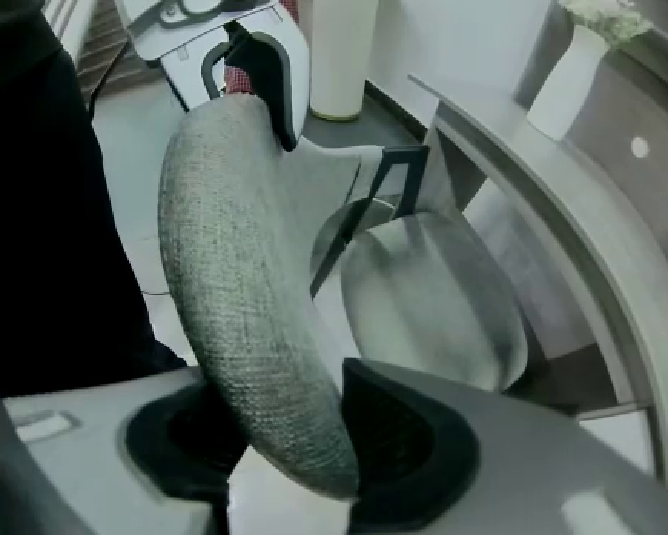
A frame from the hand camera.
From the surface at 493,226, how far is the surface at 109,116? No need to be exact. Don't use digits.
One hundred two inches.
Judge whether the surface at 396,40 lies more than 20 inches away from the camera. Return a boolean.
True
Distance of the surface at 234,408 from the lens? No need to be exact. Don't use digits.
Three inches.
